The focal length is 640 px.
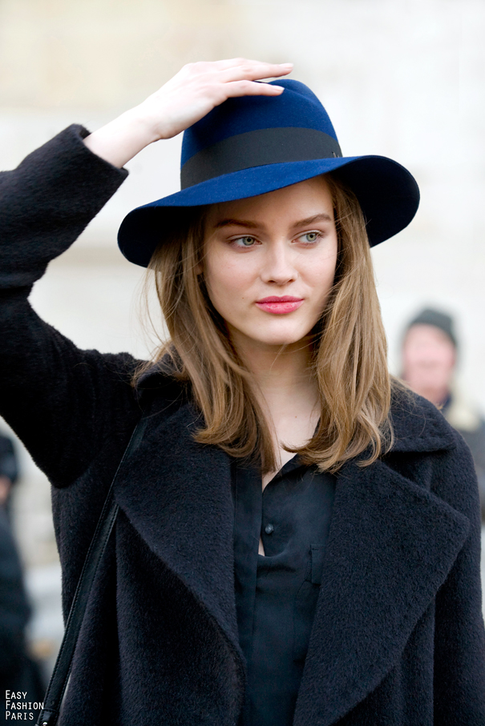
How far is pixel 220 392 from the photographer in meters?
1.54

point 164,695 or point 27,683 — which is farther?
point 27,683

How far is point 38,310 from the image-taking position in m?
3.82

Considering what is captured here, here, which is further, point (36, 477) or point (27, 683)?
point (36, 477)

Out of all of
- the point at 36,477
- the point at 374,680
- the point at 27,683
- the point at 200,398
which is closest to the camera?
the point at 374,680

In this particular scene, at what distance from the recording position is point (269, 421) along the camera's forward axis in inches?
62.9

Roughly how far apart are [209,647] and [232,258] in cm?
82

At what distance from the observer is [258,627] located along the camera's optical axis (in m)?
1.35

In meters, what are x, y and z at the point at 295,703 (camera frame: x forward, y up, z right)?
(1.33, -0.71, 0.11)

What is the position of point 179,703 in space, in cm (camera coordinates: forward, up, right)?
(127, -67, -13)

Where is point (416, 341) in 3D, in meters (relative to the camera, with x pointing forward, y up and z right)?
(3.74, 0.13, 1.01)

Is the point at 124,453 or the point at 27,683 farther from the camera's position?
the point at 27,683

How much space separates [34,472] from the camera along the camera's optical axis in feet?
12.1

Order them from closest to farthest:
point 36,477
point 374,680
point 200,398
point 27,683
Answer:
point 374,680 → point 200,398 → point 27,683 → point 36,477

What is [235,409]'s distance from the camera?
5.08 ft

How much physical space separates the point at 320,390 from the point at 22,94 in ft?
10.2

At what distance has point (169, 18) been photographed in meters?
3.80

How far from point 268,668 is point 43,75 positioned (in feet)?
11.8

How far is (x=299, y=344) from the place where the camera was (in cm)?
166

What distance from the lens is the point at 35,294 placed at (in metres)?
3.81

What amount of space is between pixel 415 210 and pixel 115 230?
2.55 m

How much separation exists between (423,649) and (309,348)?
75 cm

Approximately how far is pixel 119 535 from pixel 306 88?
1.13 m
